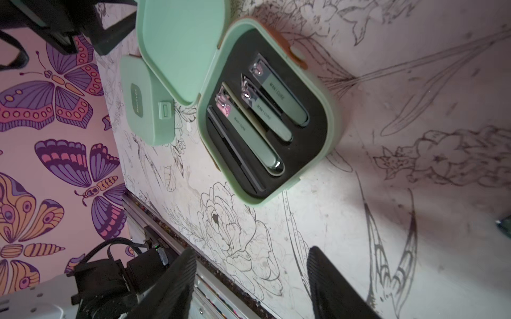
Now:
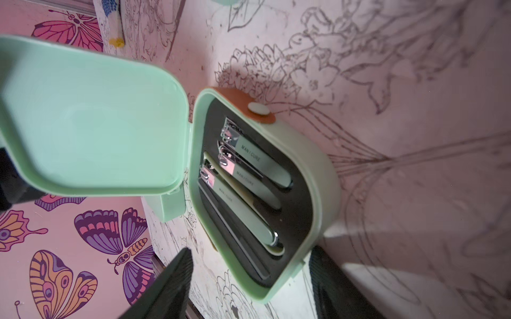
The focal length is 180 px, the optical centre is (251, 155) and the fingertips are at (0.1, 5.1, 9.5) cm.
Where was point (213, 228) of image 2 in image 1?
[215, 151]
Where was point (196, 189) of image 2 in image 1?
[204, 116]
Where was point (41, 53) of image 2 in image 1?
out of view
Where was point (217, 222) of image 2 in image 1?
[220, 147]
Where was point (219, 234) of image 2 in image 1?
[221, 157]
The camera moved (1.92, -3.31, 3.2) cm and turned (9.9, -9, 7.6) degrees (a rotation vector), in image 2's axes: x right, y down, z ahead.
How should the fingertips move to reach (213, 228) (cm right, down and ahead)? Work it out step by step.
Same point in image 1: (215, 151)
Lens distortion: small, but non-square pixels can throw off triangulation
Estimated depth ≈ 14.1 cm
Right of the camera ≈ -3.0 cm
Down from the camera ≈ 5.3 cm
Offset = (right, down, depth) - fingertips = (-3.0, 5.3, 14.1) - (0.1, 5.1, 9.5) = (-3.1, 0.2, 4.6) cm
Between the fingers? no
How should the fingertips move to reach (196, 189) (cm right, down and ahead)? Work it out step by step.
Same point in image 1: (204, 116)
Lens distortion: small, but non-square pixels can throw off triangulation
Estimated depth ≈ 14.8 cm
Right of the camera ≈ -4.5 cm
Down from the camera ≈ 2.6 cm
Offset = (right, down, depth) - fingertips = (-4.5, 2.6, 14.8) - (0.1, 5.1, 9.5) = (-4.6, -2.5, 5.3) cm
Between the fingers? no
